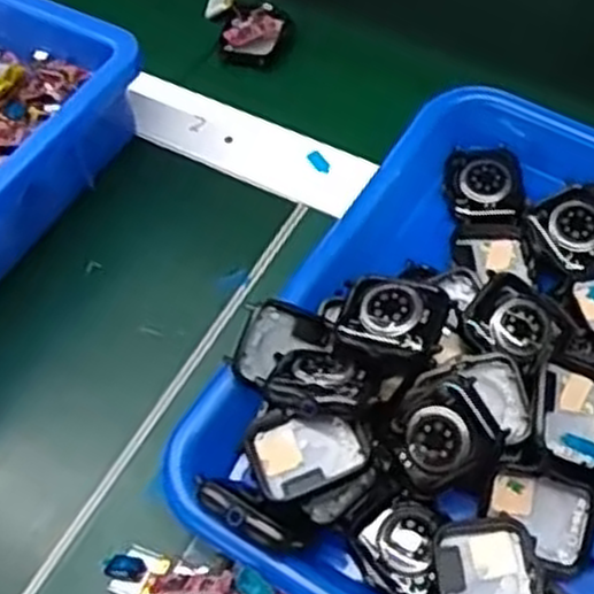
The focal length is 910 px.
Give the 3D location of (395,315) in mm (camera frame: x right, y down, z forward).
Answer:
(39, 7, 358)

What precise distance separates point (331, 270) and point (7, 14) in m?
0.273

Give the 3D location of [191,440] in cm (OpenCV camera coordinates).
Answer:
(-4.0, 5.5, 36.2)

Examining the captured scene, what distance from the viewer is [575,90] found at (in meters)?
0.993

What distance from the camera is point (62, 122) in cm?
43.5

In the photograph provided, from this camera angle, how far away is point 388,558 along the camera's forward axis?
1.118 ft

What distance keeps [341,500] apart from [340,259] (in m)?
0.106

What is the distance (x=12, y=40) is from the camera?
0.521 meters

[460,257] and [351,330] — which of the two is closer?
[351,330]

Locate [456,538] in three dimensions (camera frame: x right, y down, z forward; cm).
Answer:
(5.9, 8.8, 33.8)

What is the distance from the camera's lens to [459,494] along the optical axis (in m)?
0.352

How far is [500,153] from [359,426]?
0.545 ft

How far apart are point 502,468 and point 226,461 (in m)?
0.108

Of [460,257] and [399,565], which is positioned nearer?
[399,565]

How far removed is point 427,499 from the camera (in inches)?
13.85

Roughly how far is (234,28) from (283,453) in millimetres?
285

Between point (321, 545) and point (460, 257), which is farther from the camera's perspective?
point (460, 257)

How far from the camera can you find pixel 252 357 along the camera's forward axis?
1.214 feet

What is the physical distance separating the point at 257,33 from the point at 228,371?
248 mm

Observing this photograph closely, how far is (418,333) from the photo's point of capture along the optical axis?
13.87 inches

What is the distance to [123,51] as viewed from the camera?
17.65 inches
